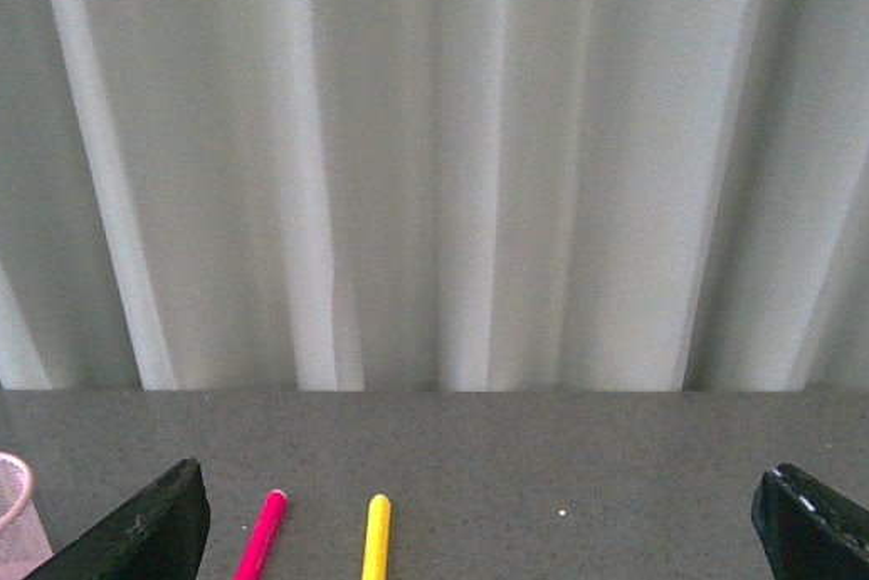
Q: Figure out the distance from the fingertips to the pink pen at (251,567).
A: 393 mm
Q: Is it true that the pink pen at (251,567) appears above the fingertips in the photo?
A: no
